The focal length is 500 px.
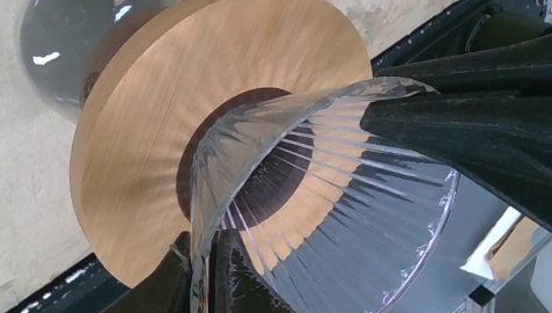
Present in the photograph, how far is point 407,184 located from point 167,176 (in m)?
0.085

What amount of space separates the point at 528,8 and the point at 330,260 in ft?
1.383

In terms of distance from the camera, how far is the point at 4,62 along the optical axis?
0.792 ft

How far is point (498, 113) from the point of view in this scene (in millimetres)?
115

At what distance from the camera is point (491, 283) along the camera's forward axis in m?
0.830

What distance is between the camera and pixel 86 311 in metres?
0.346

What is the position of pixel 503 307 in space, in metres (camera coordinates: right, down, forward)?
(1.031, 0.686, 2.328)

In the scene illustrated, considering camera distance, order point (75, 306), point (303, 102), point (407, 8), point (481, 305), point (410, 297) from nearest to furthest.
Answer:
1. point (303, 102)
2. point (75, 306)
3. point (407, 8)
4. point (410, 297)
5. point (481, 305)

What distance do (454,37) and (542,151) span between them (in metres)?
0.350

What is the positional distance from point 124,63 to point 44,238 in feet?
0.698

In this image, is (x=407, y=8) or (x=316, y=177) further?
(x=407, y=8)

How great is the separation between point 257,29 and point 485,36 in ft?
1.170

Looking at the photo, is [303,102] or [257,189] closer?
[303,102]

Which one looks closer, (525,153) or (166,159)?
(525,153)

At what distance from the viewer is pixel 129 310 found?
0.086 m

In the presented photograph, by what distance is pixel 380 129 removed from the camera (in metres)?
0.144

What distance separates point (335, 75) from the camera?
6.91 inches

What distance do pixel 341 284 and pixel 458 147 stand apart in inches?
2.88

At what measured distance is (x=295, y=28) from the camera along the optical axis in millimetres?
156

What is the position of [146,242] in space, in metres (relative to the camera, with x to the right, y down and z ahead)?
(-0.042, 0.028, 0.159)

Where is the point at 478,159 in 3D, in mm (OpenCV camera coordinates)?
(56, 1, 142)

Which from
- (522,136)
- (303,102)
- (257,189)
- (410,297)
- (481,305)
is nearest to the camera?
(522,136)

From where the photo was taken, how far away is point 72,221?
31.0 cm
